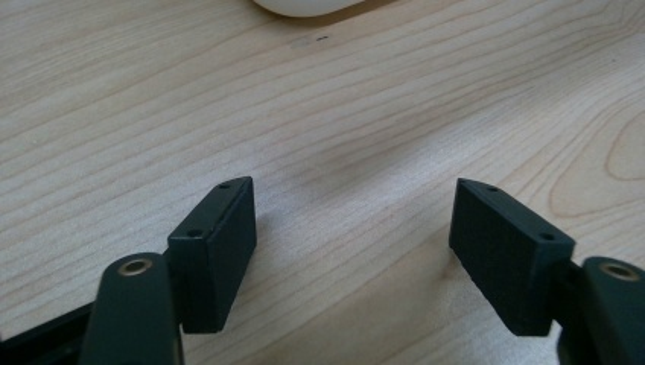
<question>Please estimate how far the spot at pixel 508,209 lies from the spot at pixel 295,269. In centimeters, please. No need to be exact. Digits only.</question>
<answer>6</answer>
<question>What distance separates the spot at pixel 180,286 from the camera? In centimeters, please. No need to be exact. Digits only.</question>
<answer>6</answer>
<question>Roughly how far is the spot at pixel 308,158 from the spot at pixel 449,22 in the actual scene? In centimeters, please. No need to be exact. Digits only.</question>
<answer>10</answer>
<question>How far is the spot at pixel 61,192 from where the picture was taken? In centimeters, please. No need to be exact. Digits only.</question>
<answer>11</answer>
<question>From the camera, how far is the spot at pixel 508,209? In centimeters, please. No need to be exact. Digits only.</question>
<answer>7</answer>
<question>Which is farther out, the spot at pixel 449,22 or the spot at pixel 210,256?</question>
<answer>spot at pixel 449,22</answer>
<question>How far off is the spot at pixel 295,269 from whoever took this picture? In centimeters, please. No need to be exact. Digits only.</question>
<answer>10</answer>
